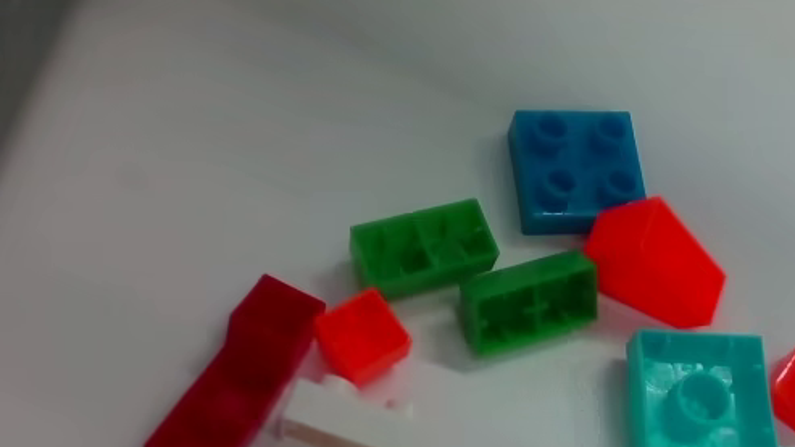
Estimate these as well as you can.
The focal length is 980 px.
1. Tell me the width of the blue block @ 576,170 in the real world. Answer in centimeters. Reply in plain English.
A gripper closing on the blue block @ 576,170 needs an opening of about 3.3 cm.
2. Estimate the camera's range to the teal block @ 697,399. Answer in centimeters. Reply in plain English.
The teal block @ 697,399 appears at a camera distance of 23.0 cm.
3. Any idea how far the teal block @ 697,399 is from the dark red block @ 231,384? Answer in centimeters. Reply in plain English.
Measured point to point, the teal block @ 697,399 and the dark red block @ 231,384 are 10.5 cm apart.
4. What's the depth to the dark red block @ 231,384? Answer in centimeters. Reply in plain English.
The estimated depth of the dark red block @ 231,384 from the camera is 20.6 cm.
